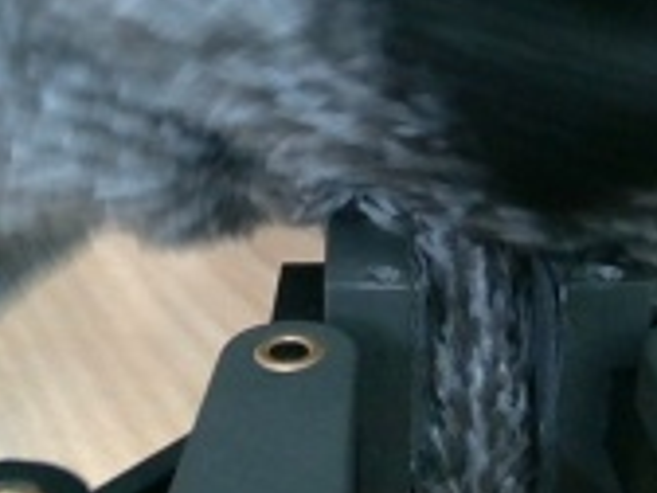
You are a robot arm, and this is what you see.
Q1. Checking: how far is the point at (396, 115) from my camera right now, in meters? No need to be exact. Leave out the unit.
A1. 0.08

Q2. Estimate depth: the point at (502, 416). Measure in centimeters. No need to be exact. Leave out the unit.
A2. 8

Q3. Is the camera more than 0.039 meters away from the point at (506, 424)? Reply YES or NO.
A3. YES

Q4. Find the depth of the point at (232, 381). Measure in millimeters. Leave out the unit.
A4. 68

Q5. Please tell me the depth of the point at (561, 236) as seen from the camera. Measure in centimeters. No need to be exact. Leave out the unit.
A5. 8

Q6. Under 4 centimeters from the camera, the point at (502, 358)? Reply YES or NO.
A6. NO

